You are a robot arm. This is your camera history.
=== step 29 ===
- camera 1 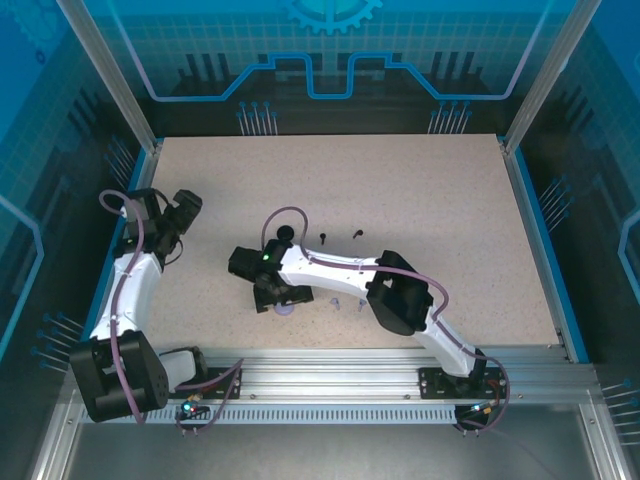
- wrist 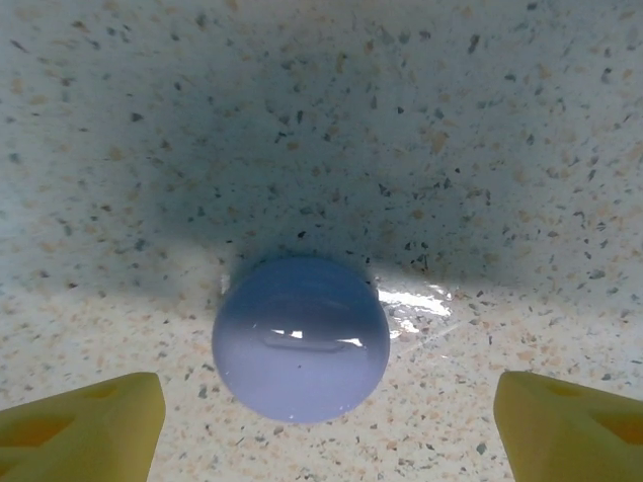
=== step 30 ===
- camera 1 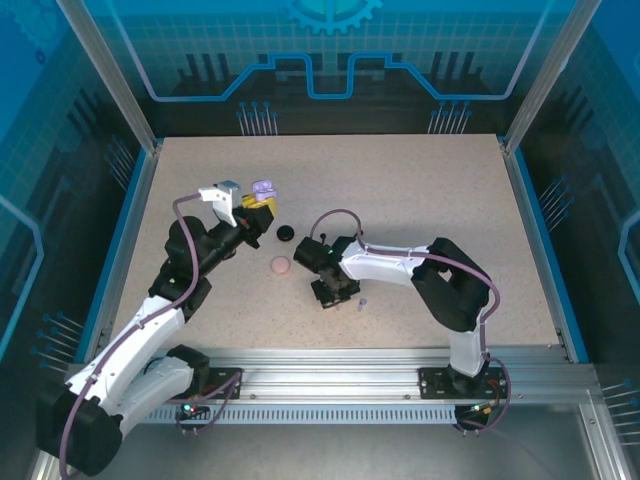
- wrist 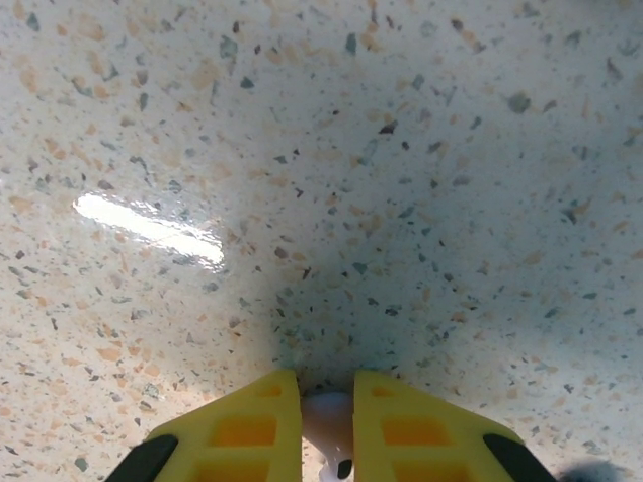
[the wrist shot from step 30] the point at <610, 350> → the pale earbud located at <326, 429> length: 7 cm
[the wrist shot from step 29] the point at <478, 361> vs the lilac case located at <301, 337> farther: the point at <478, 361>
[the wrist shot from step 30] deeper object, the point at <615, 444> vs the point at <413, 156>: the point at <615, 444>
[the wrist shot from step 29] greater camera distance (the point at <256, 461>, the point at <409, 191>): the point at <256, 461>
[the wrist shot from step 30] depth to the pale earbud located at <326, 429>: 9 cm
